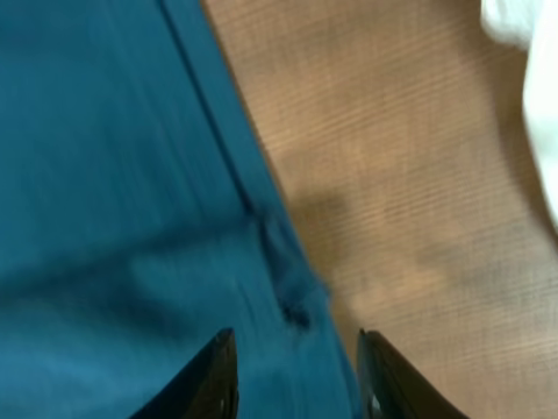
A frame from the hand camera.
**How far does the camera sit from the surface at (292, 33)? Tell me briefly.**
Roughly 13.9 cm.

**The surface at (545, 325) and the surface at (90, 256): distance? Tell me briefly.**
Best guess: 19.4 cm.

**Tell me the distance from the viewpoint to the surface at (297, 190). Tell me briefly.**
Its depth is about 15.1 cm.

**The surface at (465, 100) and the surface at (83, 218): which of them is farther from the lens? Tell me briefly.**
The surface at (83, 218) is further.

**What distance separates the surface at (545, 325) from the camera? Tell me briefly.**
Maybe 14.1 cm.

